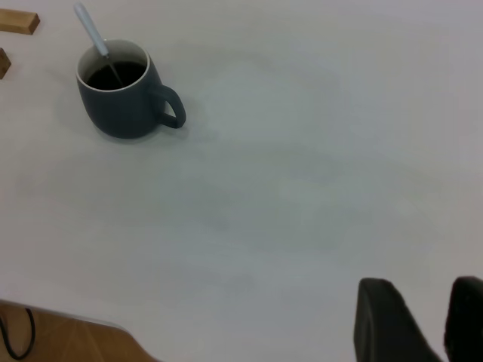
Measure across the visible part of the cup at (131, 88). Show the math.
Actual size ~ 9.2 cm
Edges: (86, 110), (158, 76)
Apparent size = sqrt((158 - 86)**2 + (110 - 76)**2) = 80 px
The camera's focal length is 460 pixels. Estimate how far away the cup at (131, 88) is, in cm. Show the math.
Depth = focal length * actual size / apparent size = 460 * 9.2 / 80 = 52.9 cm
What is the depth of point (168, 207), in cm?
52.5
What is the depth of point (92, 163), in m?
0.552
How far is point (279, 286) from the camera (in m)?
0.480
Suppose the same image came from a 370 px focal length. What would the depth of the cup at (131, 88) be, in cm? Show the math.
Depth = focal length * actual size / apparent size = 370 * 9.2 / 80 = 42.5 cm
